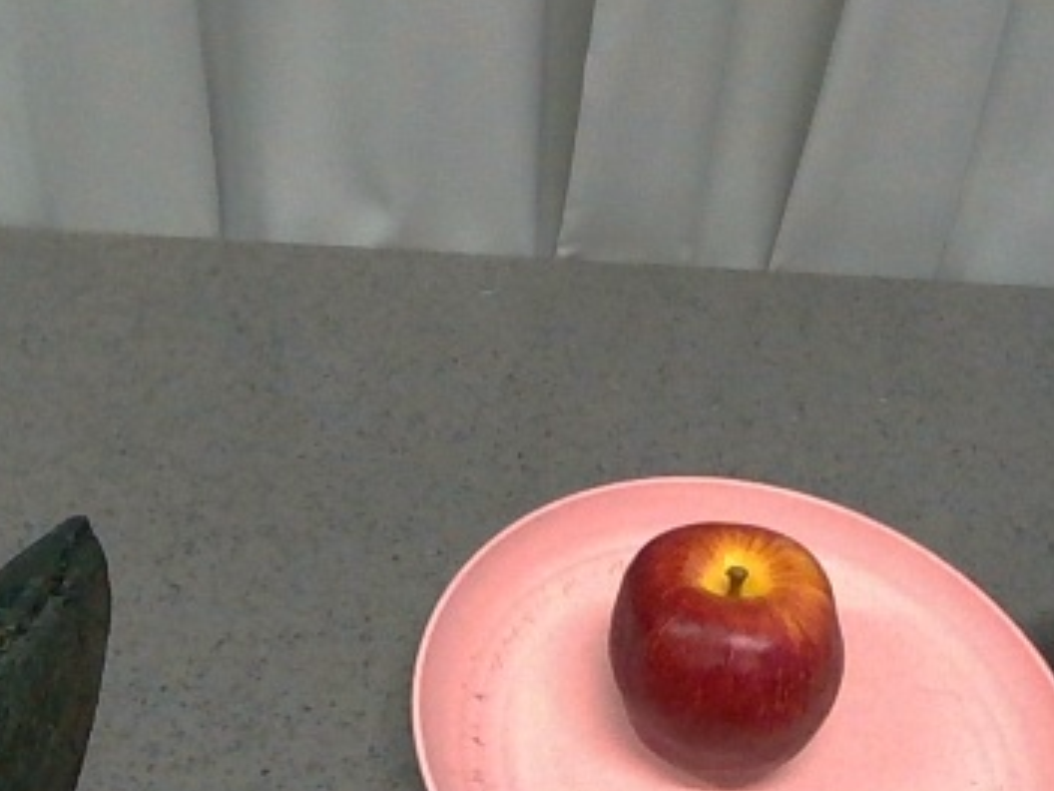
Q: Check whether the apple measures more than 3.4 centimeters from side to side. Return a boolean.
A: true
